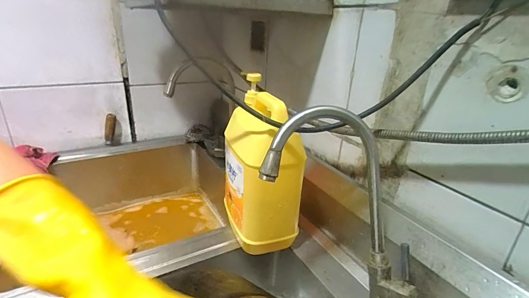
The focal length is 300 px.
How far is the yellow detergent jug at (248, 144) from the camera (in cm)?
59.8
